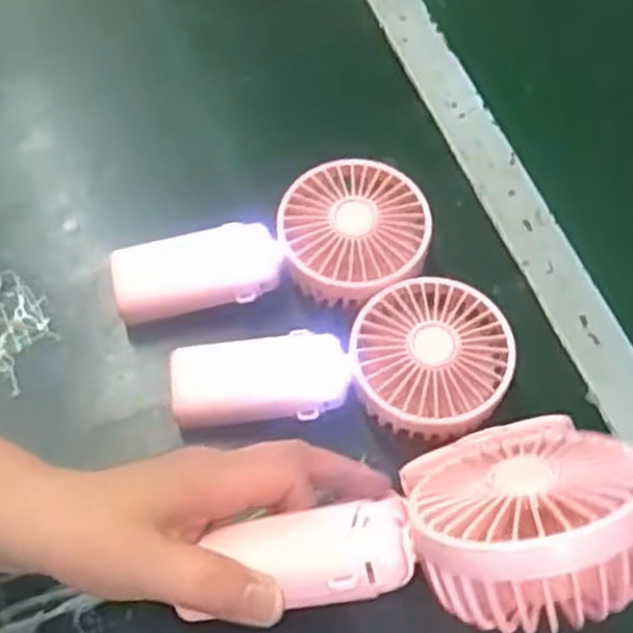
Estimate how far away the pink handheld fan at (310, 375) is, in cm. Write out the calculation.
Edges: (169, 358), (515, 358)
True size ~ 19.1 cm
Size in pixels = 515 - 169 = 346 px
Focal length ~ 830 px
Distance = focal length * true size / size in pixels = 830 * 19.1 / 346 = 45.8 cm
